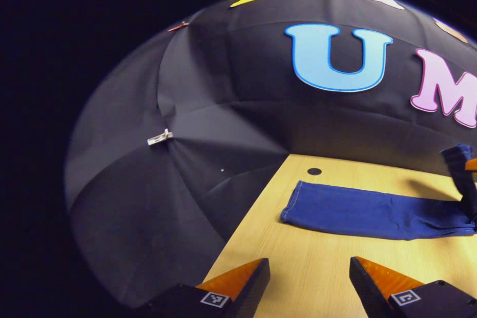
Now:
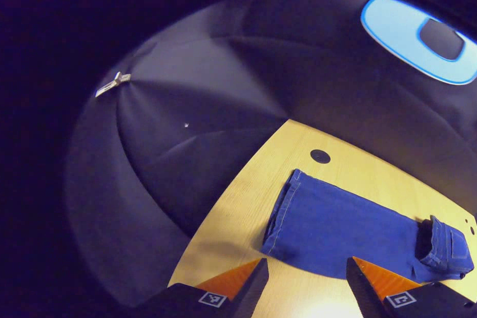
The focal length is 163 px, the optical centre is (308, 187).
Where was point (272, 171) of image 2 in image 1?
[282, 188]
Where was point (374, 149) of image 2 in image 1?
[354, 156]
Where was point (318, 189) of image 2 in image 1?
[315, 188]
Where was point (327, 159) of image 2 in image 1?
[319, 172]
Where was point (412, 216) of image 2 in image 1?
[395, 192]
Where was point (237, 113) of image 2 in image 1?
[254, 157]
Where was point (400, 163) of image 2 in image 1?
[378, 160]
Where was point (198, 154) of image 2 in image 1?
[234, 188]
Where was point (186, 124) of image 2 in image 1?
[222, 169]
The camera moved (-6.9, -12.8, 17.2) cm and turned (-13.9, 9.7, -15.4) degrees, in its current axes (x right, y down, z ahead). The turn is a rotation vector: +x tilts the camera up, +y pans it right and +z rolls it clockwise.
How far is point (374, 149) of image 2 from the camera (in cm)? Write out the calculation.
Same point in image 1: (354, 156)
Lens distortion: too large to triangulate
Estimated depth ≈ 46.7 cm
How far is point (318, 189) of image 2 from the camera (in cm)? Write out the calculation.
Same point in image 1: (315, 188)
Lens distortion: small
With the camera's turn undone = (315, 188) rotated by (13.9, -9.7, 15.4) degrees = (292, 146)
Shift in y = 146 - 189 = -43 px
Pixels from centre = 146 - 187 = -41 px
Depth = (focal length × move down - pixels from centre × move ahead) / shift = (163 × (-12.8) - (-41) × 17.2) / (-43) = (-2086.4 - (-705.2)) / (-43) = -1381.2 / (-43) = 32.1 cm
